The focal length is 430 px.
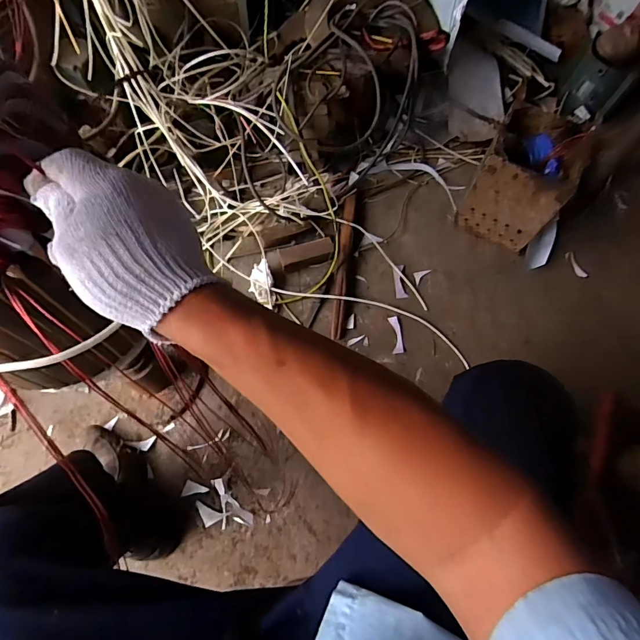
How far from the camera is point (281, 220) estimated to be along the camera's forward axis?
1.039 meters

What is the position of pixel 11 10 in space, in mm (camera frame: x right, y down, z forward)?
(-629, -631, 869)

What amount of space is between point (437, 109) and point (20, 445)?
1302 millimetres

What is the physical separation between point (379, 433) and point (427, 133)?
1.171 m

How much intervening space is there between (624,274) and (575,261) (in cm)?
14.8

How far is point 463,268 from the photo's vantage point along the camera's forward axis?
41.66 inches

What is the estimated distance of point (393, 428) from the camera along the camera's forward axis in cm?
24.9

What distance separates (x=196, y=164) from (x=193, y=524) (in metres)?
0.791

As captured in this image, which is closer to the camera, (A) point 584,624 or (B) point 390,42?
(A) point 584,624

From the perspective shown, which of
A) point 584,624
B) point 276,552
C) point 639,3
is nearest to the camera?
point 584,624

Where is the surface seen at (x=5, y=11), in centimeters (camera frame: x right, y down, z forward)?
(-64.0, -62.7, 86.7)

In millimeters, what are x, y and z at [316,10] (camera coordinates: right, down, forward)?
(-7, -716, 985)

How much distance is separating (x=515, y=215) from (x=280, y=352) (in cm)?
91.0

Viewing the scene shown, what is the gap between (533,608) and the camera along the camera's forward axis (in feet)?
0.680

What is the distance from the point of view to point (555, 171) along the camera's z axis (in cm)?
94.0

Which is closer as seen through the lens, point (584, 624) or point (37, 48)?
point (584, 624)

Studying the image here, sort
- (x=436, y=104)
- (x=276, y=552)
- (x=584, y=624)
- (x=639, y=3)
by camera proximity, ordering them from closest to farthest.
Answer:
(x=584, y=624)
(x=276, y=552)
(x=436, y=104)
(x=639, y=3)

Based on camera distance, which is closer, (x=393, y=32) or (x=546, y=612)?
(x=546, y=612)

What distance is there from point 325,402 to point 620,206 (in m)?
1.219

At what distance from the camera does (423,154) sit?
1.187 metres

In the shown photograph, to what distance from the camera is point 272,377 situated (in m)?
0.250

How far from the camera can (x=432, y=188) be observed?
1135mm

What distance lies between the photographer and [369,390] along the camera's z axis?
10.09 inches
